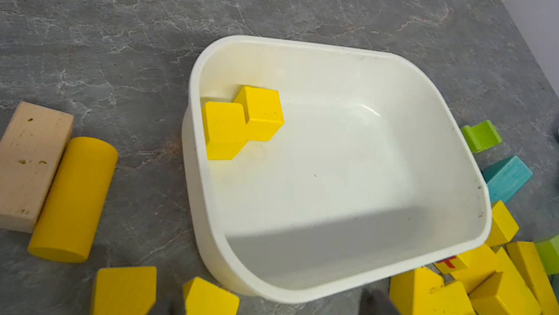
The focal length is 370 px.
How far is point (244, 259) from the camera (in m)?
0.253
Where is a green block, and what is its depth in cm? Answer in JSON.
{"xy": [557, 254], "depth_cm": 37.6}
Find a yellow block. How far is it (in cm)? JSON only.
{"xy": [126, 286], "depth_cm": 19.0}
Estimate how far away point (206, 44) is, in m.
0.333
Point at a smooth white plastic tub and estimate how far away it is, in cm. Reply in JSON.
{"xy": [356, 199], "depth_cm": 32.3}
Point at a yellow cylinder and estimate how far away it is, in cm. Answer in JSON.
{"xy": [68, 222], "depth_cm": 19.3}
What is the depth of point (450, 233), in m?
0.305
